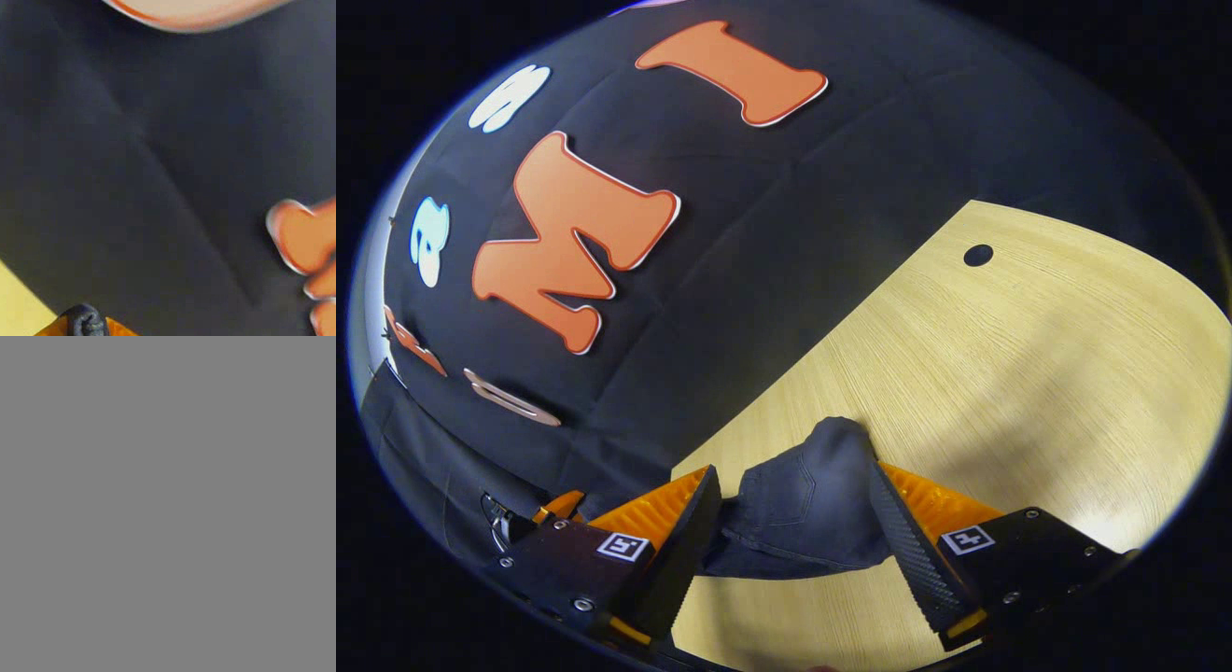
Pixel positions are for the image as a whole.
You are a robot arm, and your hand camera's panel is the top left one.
d(the surface at column 285, row 70, the surface at column 46, row 172) (inches): 15
the table at column 28, row 181 / the surface at column 251, row 333 distance (inches): 21
true distance the surface at column 278, row 242 to the surface at column 18, row 54 (inches): 20
the table at column 28, row 181 distance to camera (inches): 20
est. distance the surface at column 325, row 67 to the surface at column 273, row 219 (inches): 10
camera proximity the surface at column 278, row 242 vs the surface at column 325, row 67: surface at column 325, row 67
farther item, the surface at column 251, row 333 vs the surface at column 18, row 54: surface at column 251, row 333
the surface at column 46, row 172 depth estimate (inches): 20
